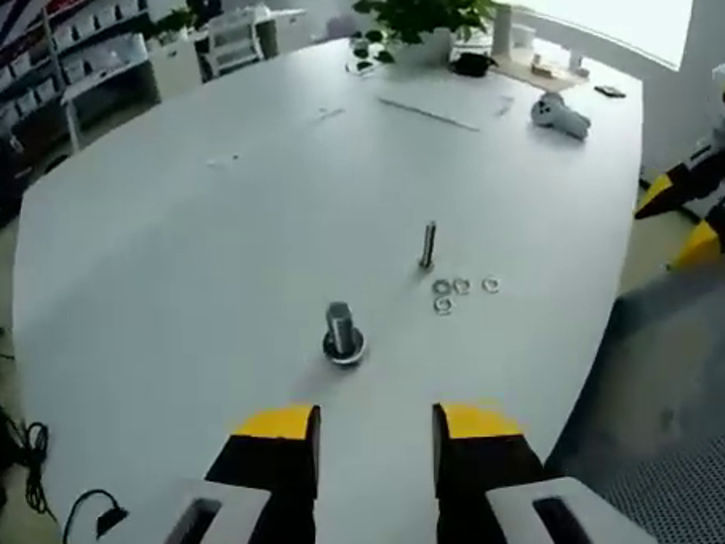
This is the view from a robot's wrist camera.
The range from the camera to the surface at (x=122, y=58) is 2.14 m.
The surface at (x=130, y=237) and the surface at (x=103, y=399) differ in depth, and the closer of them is the surface at (x=103, y=399).
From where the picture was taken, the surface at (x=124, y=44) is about 2.14 m away.
